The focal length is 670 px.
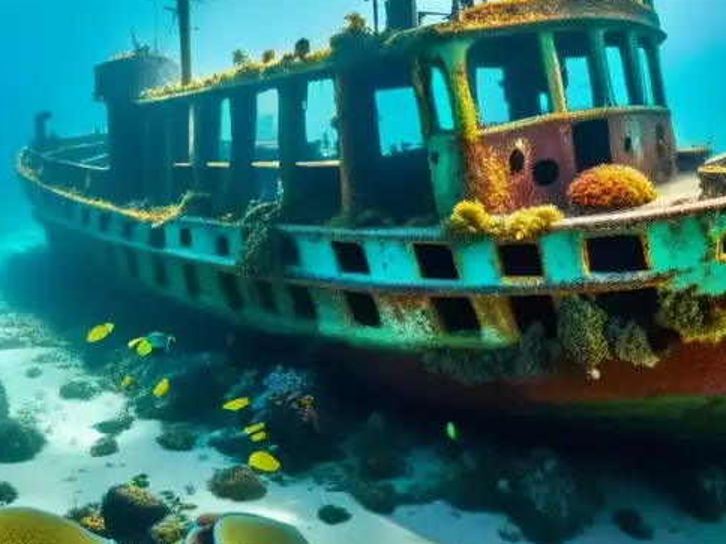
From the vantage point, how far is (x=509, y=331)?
1020 cm

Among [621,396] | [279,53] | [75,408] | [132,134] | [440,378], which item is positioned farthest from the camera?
[132,134]

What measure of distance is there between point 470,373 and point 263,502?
11.8 ft

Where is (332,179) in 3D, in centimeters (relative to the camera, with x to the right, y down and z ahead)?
(-55, -197, 1419)

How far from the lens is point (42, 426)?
1615 cm

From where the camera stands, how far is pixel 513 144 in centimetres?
1029

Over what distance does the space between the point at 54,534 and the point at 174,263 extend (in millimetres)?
10429

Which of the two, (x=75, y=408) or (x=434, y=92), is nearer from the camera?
(x=434, y=92)

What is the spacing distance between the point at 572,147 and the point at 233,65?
8.60 meters

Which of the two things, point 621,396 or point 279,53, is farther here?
point 279,53

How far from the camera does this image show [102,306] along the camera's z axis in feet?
77.4

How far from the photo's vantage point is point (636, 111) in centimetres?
1123

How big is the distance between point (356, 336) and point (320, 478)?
7.59 ft

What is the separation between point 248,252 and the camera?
13.1 meters

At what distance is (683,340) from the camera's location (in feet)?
28.9

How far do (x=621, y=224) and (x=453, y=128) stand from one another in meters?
3.13

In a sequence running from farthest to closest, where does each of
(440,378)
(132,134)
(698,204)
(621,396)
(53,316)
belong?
(53,316) → (132,134) → (440,378) → (621,396) → (698,204)

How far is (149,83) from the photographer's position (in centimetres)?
2275

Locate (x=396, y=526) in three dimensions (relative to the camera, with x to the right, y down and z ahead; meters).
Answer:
(0.62, 3.57, 10.61)

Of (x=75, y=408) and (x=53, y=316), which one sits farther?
(x=53, y=316)

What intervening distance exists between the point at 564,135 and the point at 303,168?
5.80 meters

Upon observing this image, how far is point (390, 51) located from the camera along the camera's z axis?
35.3 ft

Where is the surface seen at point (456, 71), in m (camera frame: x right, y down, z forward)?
(1.42, -3.09, 9.95)
